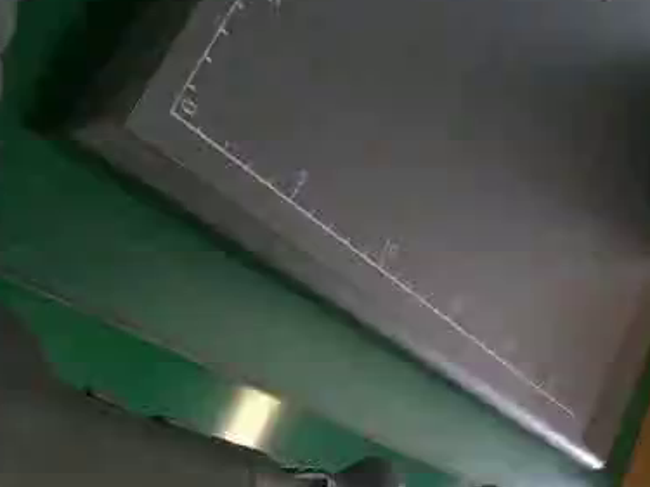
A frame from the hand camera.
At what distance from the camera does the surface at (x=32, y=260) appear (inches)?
roughly 8.9 inches
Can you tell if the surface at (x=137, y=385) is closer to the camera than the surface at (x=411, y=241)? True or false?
true
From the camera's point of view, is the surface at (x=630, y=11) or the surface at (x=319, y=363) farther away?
the surface at (x=630, y=11)
